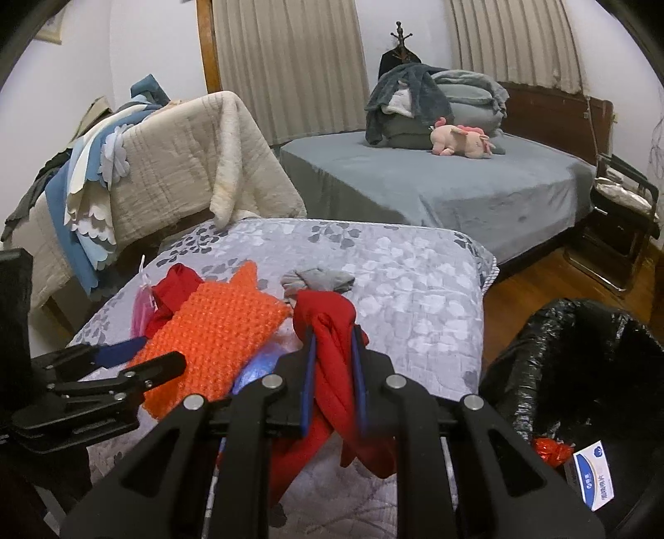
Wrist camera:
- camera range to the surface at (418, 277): 28.8 centimeters
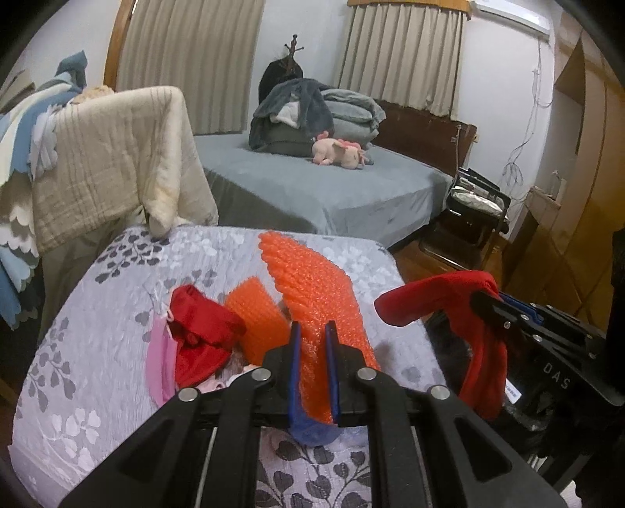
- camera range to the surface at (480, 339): 14.3 centimeters
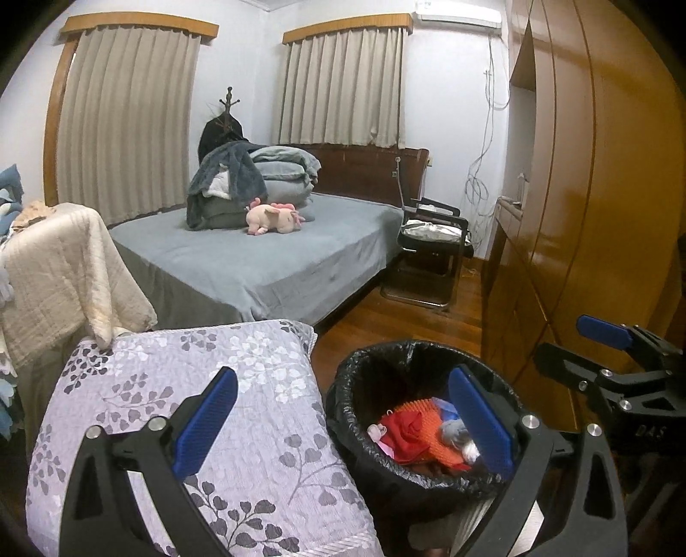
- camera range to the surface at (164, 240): 118.7 centimeters
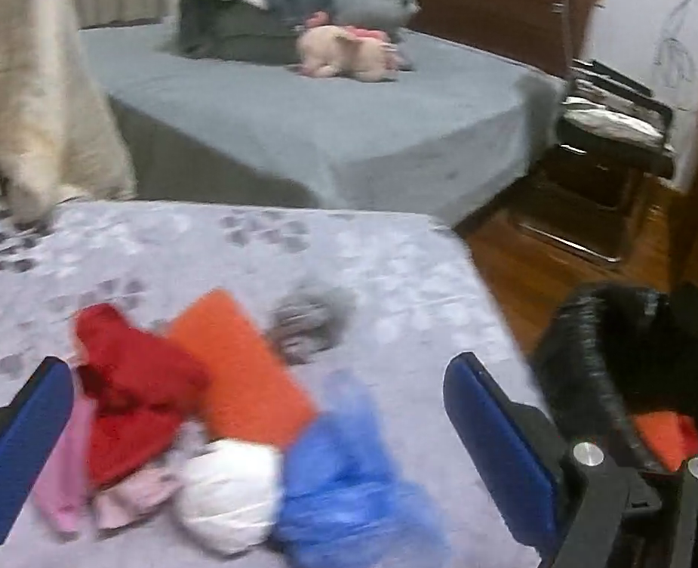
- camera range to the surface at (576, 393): 31.9 centimeters
